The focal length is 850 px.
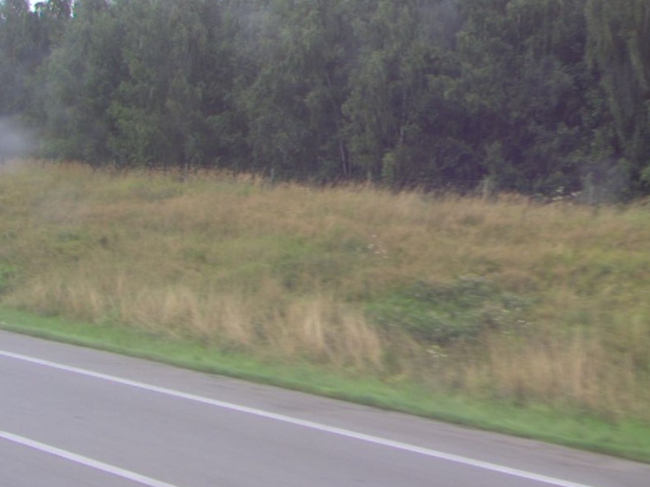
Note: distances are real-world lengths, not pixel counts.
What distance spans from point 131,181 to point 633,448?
32713mm

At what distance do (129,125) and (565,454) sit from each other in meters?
43.9

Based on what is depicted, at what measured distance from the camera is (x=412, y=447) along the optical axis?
32.1 ft

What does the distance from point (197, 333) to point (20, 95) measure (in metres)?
51.9

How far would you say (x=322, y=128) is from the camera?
44917 millimetres

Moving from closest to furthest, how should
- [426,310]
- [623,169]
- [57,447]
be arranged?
[57,447]
[426,310]
[623,169]

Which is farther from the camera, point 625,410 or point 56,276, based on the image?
point 56,276

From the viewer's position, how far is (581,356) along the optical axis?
15.7 m

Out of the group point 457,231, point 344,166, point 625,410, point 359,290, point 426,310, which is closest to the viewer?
point 625,410

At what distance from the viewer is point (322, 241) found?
26254 mm

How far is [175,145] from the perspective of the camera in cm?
5286

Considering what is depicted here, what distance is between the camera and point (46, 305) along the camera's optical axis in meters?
26.0

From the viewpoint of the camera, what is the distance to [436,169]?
4020 centimetres

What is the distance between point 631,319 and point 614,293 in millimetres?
2605

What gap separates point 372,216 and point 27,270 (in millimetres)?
11413

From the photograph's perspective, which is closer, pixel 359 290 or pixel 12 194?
pixel 359 290

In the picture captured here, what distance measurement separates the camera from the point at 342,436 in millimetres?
9958

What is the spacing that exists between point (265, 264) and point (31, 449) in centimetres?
1756

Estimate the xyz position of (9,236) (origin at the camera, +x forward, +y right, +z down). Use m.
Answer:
(33.95, -11.56, -0.14)

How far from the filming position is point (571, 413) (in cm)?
1465

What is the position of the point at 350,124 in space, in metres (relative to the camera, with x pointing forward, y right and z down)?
(42.23, 1.36, -5.54)

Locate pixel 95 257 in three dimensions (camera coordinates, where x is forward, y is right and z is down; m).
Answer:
(29.87, -7.51, 0.51)

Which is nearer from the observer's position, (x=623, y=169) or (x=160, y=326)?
(x=160, y=326)
